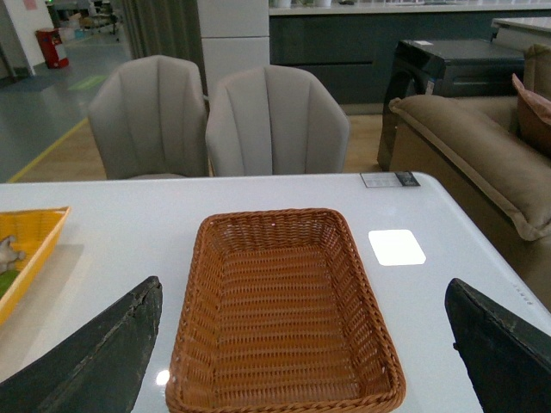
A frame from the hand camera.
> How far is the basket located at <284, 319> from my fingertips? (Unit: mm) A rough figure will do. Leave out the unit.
403
